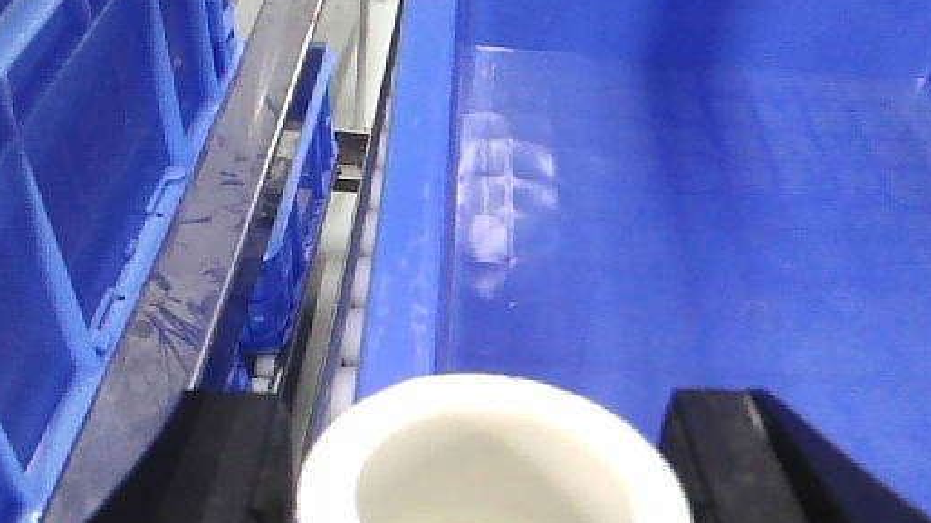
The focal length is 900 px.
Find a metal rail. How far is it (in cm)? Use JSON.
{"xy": [178, 341], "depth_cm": 36.2}
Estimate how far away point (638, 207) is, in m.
0.48
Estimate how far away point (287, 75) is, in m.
0.51
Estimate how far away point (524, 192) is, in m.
0.48
